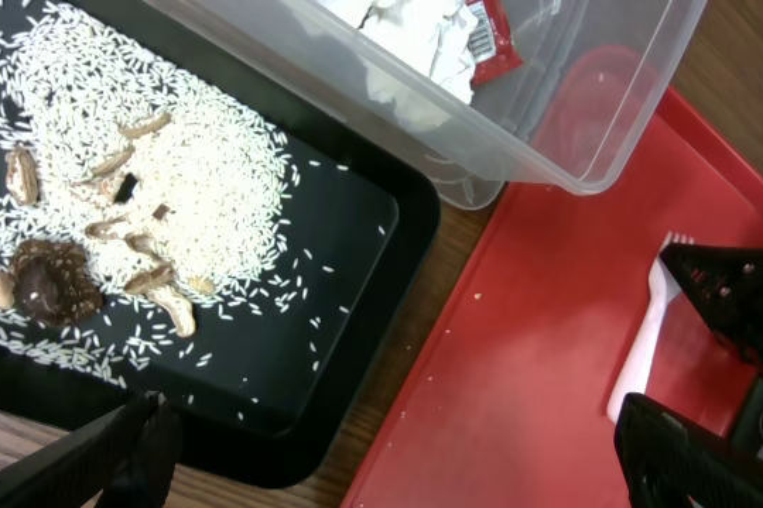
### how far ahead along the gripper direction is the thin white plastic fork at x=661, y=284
24.8 cm

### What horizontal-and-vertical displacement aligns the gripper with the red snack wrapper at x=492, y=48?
Right by 5.8 cm; up by 6.3 cm

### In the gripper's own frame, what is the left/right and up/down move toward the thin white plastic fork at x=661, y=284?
Right by 21.1 cm; down by 10.9 cm

